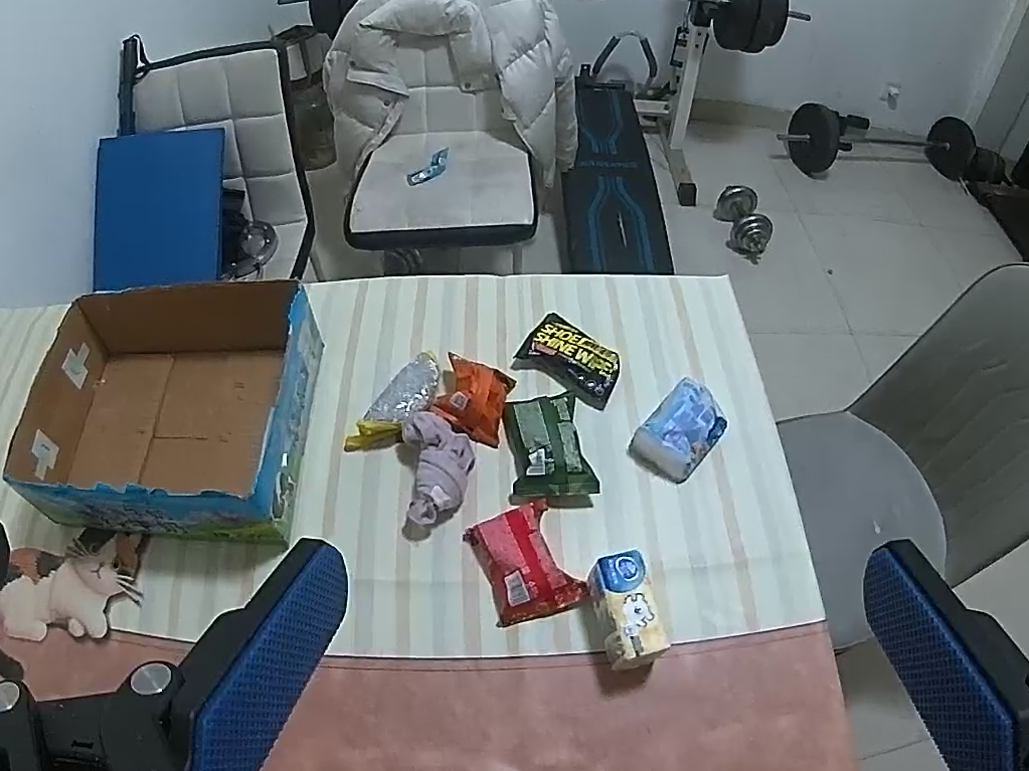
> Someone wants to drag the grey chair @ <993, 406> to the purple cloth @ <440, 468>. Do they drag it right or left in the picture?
left
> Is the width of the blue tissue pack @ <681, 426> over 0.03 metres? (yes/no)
yes
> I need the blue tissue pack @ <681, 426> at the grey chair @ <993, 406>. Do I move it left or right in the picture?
right
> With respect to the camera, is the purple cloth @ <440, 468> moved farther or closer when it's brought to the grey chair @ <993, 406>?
farther
